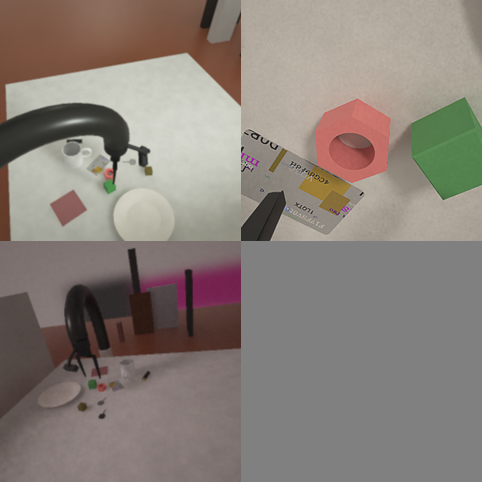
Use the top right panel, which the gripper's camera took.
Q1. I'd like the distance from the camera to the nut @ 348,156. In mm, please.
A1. 186 mm from the camera.

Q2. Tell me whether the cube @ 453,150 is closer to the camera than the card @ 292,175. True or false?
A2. true

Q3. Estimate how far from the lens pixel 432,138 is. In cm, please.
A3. Somewhere near 15.2 cm.

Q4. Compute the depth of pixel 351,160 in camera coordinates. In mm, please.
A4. 183 mm from the camera.

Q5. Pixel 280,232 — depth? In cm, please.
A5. Around 24.3 cm.

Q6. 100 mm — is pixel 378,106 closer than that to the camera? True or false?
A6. false

